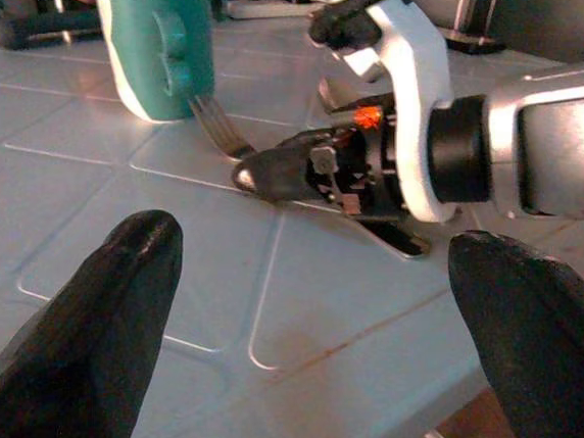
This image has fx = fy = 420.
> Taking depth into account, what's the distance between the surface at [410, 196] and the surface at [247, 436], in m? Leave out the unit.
0.118
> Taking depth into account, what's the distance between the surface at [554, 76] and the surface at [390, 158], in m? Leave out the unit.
0.069
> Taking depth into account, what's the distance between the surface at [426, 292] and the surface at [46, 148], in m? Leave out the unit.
0.267
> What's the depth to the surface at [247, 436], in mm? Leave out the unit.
135
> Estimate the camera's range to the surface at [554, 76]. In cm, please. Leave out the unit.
14.9
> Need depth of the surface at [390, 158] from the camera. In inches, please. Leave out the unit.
7.4
